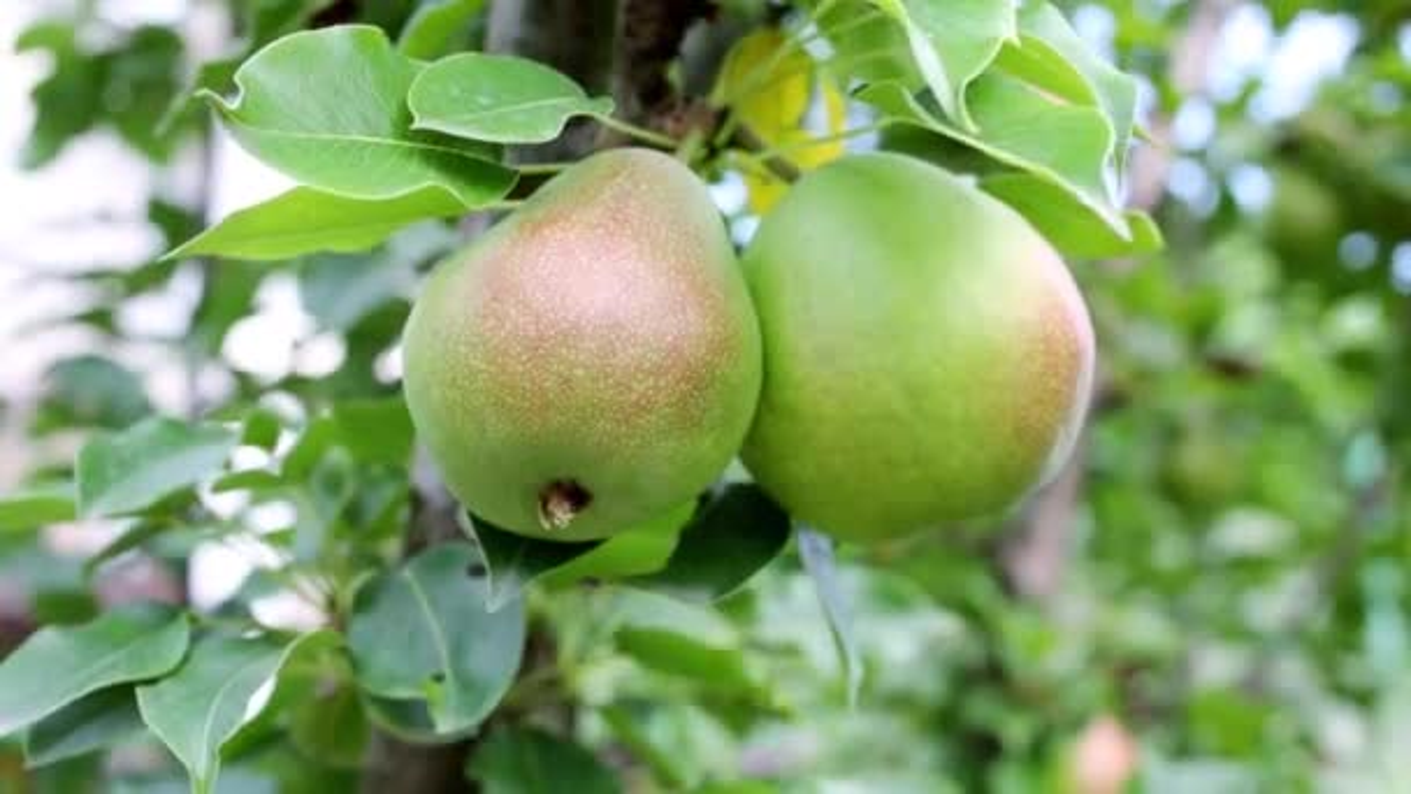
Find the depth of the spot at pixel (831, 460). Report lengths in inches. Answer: Roughly 18.3 inches from the viewpoint.
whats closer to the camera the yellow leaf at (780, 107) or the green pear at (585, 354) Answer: The green pear is in front.
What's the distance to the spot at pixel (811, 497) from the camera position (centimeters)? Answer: Roughly 47.5 centimeters from the viewpoint.
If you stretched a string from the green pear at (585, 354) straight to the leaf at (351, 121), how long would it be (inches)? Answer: Best guess: 2.4 inches.
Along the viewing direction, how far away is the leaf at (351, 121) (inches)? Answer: 17.4 inches, roughly.
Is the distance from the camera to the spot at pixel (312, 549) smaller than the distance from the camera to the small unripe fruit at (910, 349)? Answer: No.
